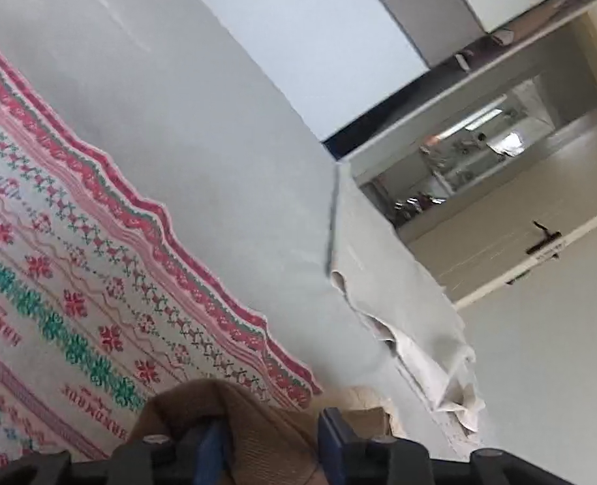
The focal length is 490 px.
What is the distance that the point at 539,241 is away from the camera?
6.668 feet

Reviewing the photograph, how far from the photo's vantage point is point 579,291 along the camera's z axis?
1.801 m

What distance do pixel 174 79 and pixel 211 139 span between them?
98 millimetres

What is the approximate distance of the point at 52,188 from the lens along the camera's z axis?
26.7 centimetres

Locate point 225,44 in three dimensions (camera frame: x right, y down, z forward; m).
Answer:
(-0.149, -0.425, 0.976)

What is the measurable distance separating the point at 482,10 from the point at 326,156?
1.144m

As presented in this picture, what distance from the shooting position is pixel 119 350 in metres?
0.241

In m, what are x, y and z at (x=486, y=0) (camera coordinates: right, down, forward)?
(0.757, -0.993, 1.695)

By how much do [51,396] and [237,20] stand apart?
6.001 ft

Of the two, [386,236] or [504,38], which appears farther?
[504,38]

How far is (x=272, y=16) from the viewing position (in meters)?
1.746

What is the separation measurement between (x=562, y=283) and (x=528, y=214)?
1.524 ft

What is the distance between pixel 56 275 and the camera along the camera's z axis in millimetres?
232

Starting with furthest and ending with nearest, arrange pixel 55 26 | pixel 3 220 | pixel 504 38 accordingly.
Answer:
1. pixel 504 38
2. pixel 55 26
3. pixel 3 220

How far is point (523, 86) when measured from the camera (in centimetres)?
359.1

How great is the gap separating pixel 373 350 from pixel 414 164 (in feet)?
12.649

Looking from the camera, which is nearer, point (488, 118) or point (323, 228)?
point (323, 228)

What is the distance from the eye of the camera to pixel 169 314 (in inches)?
11.75

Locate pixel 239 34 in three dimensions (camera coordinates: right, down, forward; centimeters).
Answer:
(-21.9, -81.8, 178.5)

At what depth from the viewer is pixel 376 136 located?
1992mm

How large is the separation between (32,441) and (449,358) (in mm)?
831

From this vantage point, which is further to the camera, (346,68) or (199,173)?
(346,68)

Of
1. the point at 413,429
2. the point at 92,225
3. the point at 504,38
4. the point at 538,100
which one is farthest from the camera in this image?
the point at 538,100
